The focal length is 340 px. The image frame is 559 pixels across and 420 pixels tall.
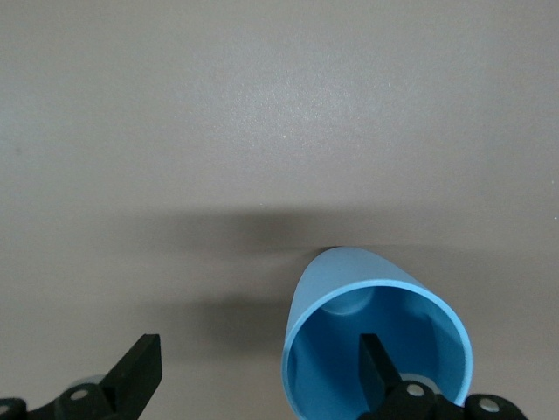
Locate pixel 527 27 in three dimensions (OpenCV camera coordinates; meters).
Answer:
(0.148, -0.112, 0.204)

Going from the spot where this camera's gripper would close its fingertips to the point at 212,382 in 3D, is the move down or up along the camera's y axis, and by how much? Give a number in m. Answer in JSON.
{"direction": "down", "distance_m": 0.066}

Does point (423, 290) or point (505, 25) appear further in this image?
point (505, 25)

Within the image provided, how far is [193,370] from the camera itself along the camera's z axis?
25.3 centimetres

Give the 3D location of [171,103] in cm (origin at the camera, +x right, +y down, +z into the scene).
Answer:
(-7.1, -7.1, 21.7)

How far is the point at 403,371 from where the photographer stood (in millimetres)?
176

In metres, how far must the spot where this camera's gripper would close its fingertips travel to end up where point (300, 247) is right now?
0.083

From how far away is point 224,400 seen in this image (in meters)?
0.257

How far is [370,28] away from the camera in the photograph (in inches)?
8.10

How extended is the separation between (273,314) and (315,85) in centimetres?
15.9

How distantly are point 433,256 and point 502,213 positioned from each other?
54 millimetres

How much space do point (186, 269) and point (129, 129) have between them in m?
0.101

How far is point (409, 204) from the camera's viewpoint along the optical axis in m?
0.227

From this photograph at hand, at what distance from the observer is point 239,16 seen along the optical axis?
0.206m

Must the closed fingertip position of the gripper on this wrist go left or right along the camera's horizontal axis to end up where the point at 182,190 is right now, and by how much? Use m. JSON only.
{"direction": "left", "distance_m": 0.057}

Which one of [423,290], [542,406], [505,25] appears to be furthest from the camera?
[542,406]

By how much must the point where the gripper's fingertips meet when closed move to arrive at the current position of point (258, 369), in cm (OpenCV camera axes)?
(-0.7, 5.4, 8.7)

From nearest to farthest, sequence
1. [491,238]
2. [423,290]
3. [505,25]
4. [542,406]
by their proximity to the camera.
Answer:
[423,290]
[505,25]
[491,238]
[542,406]

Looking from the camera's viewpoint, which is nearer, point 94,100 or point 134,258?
point 94,100

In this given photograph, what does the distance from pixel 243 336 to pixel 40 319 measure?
0.150 meters

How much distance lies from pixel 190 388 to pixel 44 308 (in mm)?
123

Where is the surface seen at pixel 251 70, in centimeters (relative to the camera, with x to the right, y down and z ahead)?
(-1.9, -9.0, 21.2)

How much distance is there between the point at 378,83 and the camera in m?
0.212

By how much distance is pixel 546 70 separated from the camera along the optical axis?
0.208 meters

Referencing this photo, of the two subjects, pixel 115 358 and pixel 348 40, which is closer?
pixel 348 40

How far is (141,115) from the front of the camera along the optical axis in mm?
219
